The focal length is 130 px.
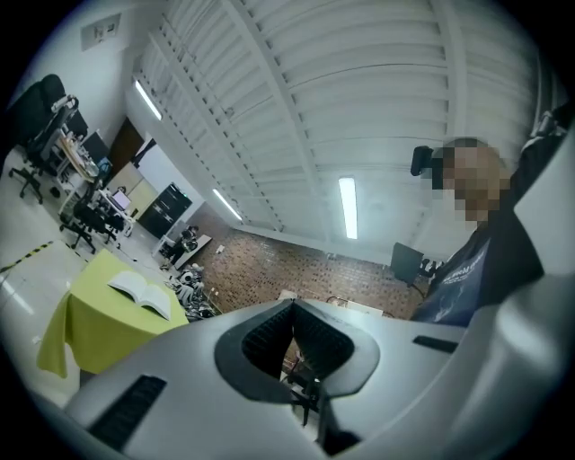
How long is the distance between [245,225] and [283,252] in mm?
2142

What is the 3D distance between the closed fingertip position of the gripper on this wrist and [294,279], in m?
2.812

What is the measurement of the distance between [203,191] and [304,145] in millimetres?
3625

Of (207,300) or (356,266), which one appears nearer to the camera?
(356,266)

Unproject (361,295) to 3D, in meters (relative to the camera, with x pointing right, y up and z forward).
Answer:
(1.235, -1.095, 2.093)

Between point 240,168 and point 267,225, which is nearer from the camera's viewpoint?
point 240,168

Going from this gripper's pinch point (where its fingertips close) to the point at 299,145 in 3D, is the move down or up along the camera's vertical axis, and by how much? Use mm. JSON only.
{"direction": "up", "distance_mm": 1130}

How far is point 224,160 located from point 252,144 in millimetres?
1085

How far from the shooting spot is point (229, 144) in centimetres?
215.6

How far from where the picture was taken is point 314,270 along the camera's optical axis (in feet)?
8.909

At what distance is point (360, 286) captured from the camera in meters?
2.190

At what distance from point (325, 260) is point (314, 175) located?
172.0cm

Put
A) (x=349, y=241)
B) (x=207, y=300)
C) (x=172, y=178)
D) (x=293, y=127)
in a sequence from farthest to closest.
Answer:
(x=172, y=178) → (x=207, y=300) → (x=349, y=241) → (x=293, y=127)

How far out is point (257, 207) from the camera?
3.679 m

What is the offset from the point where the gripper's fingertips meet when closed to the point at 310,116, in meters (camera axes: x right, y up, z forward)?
(0.226, 1.438, 1.209)

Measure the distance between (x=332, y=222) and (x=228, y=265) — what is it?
3096mm

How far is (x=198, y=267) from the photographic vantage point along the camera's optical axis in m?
3.881

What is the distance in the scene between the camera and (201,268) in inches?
158.05

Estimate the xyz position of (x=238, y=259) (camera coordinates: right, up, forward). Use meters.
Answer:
(-1.505, -0.774, 3.741)

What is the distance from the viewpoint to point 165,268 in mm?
3085

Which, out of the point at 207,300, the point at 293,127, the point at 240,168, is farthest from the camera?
the point at 207,300

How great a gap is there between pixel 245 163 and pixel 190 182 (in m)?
2.398

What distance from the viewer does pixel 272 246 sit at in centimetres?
357.3

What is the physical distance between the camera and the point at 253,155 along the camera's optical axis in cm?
221.0

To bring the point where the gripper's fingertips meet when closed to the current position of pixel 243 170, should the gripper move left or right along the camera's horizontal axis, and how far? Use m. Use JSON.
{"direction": "left", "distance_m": 0.962}

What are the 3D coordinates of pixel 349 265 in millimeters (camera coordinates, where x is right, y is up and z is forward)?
(1163, -651, 2511)

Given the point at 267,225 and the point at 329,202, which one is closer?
the point at 329,202
